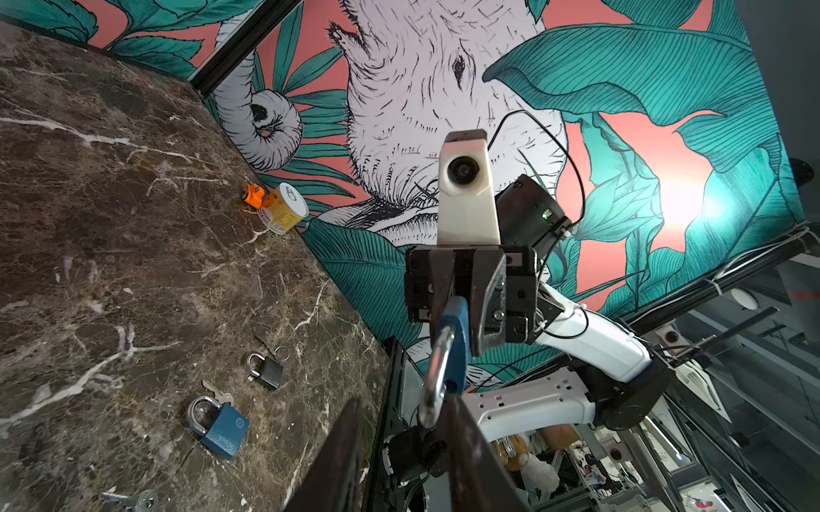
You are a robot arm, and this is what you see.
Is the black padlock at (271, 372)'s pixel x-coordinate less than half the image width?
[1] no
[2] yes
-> [2]
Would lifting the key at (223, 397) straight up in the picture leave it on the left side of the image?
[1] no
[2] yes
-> [2]
